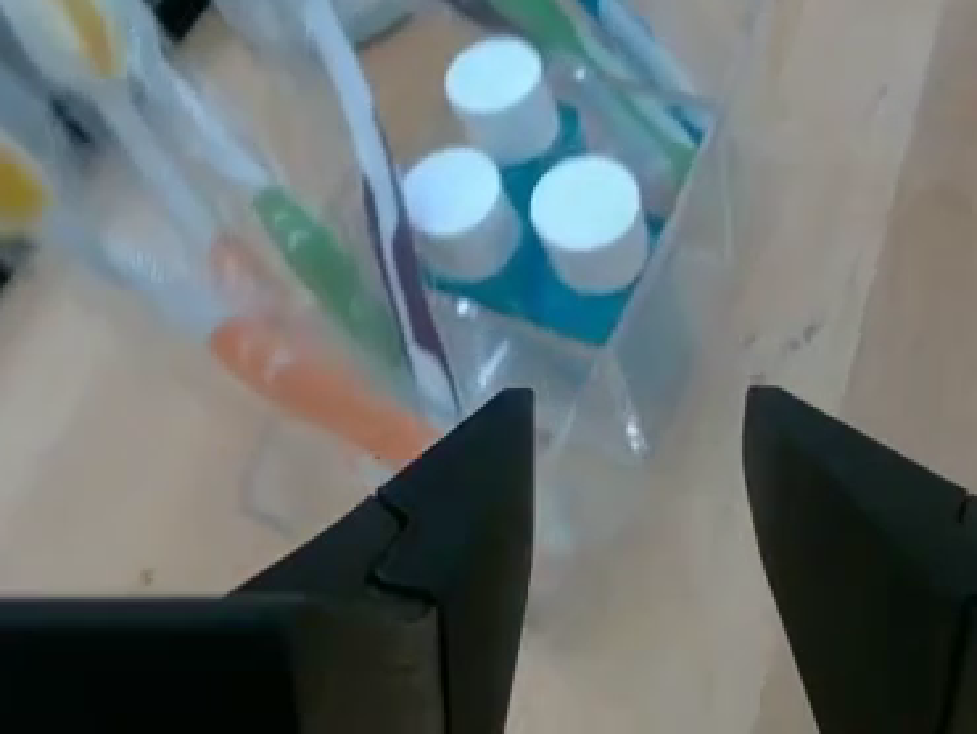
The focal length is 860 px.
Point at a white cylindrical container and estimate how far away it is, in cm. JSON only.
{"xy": [587, 201], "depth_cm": 17.1}
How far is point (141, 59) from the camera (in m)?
0.143
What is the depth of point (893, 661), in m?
0.068
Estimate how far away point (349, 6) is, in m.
0.324
